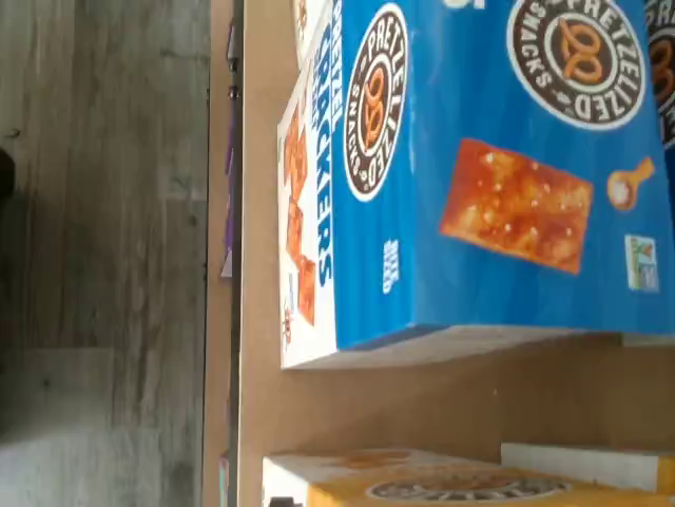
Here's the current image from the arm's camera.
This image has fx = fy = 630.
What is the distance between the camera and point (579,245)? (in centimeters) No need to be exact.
15 centimeters
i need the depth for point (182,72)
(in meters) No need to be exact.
1.14 meters
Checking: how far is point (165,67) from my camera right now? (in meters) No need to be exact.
1.13 meters
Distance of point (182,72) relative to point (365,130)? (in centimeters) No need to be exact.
103 centimeters
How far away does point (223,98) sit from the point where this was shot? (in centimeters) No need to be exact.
107 centimeters
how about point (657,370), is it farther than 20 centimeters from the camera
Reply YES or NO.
YES
